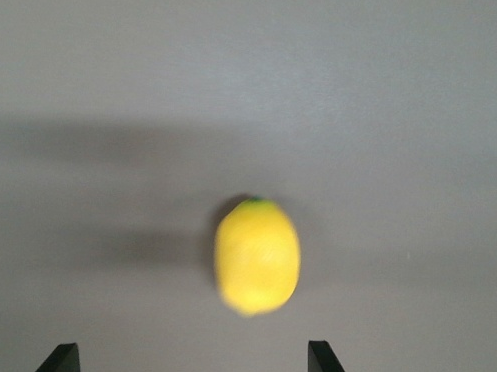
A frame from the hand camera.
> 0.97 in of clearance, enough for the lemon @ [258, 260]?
nope
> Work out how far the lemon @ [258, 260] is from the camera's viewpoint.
10.2 in
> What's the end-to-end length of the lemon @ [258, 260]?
3.3 in
